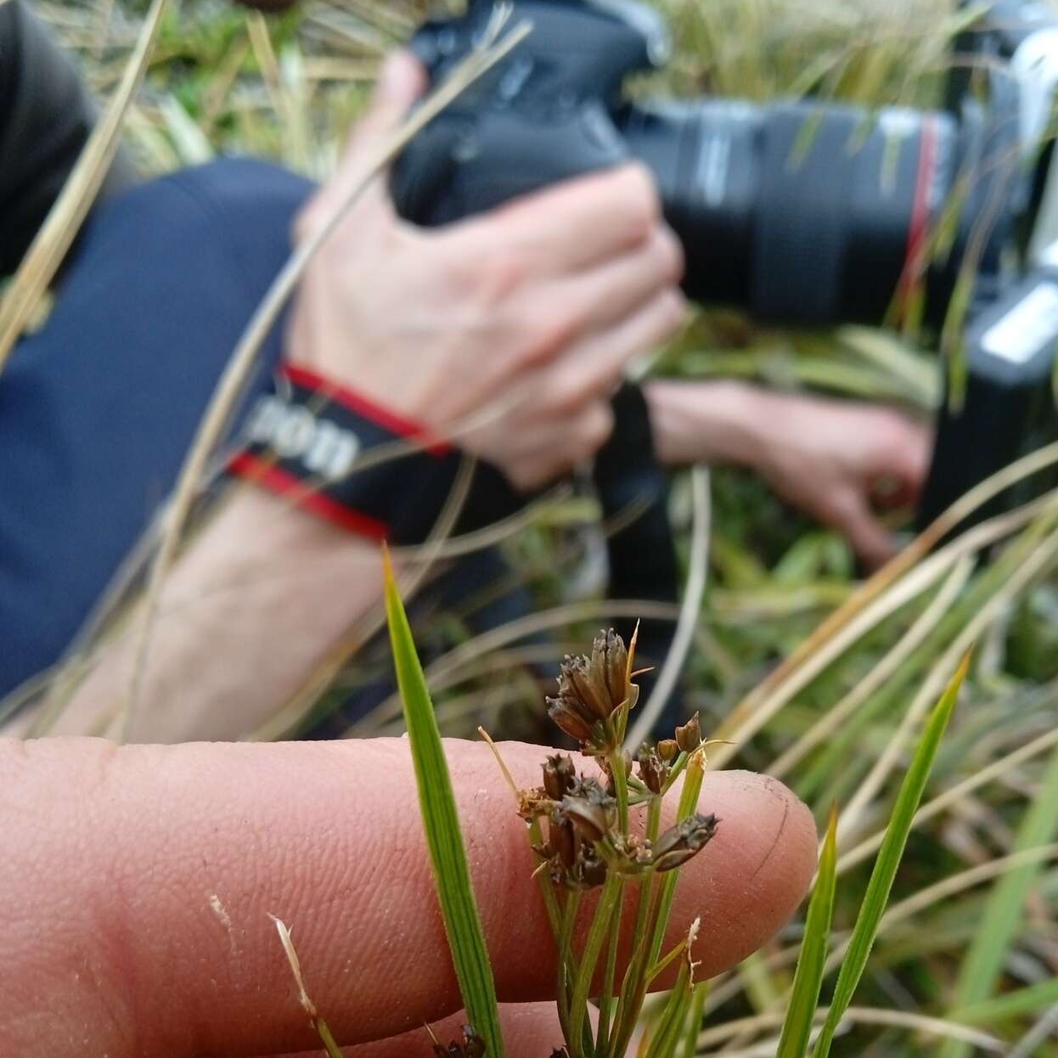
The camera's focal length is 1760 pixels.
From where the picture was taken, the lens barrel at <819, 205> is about 0.562 m away.
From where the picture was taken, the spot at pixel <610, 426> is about 0.582 m away.
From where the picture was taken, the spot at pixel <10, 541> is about 0.523 m away.
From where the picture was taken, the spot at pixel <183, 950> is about 0.294 m away.
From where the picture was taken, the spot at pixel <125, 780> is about 0.295 m away.
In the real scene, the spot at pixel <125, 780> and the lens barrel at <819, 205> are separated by 0.348 m, point to point.
